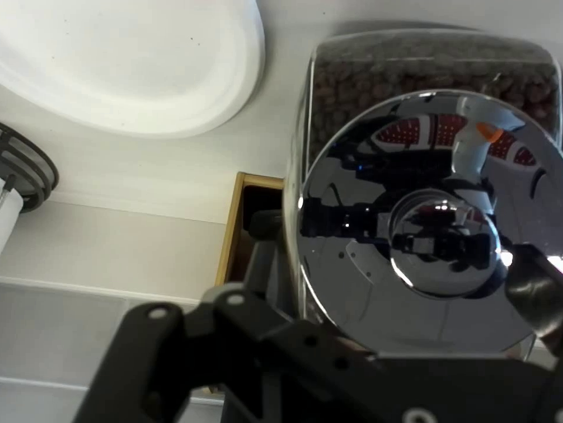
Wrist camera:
Poking the white plate seen at (x=143, y=68) so it moves away from the image's vertical centre line: left or right side? -> right
Suppose the image is cut in two down the middle and only the left piece is saved. Is the lid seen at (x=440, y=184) in the saved piece? -> no
